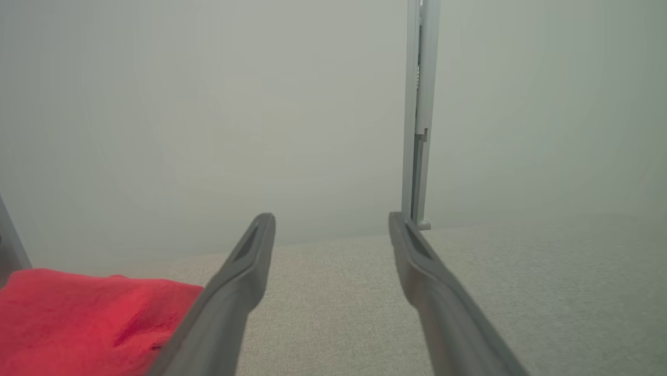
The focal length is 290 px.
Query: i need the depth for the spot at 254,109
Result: Looks like 64.2 cm.
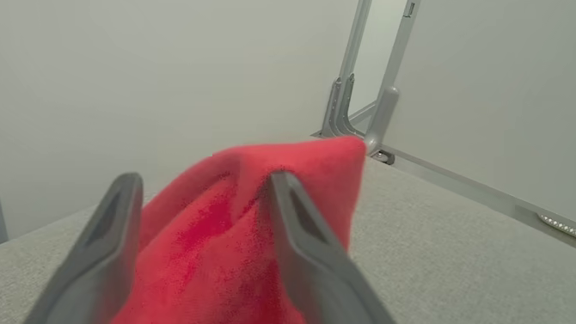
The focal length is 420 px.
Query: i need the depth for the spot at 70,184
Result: Looks like 61.4 cm.
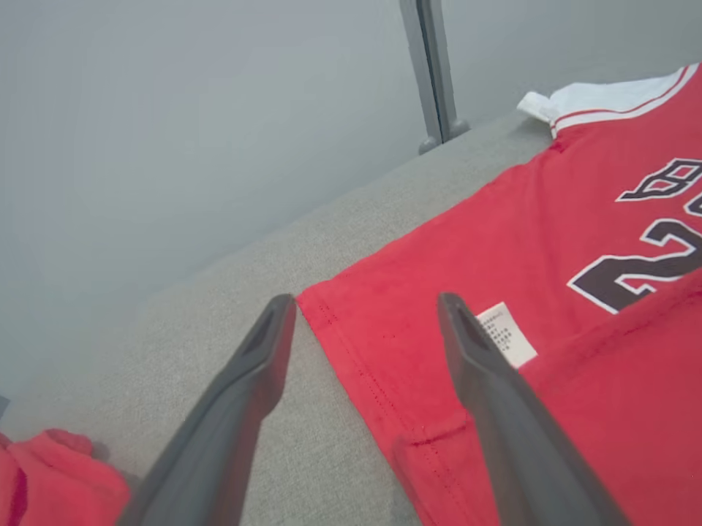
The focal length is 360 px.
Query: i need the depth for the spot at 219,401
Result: Looks like 6.9 cm.
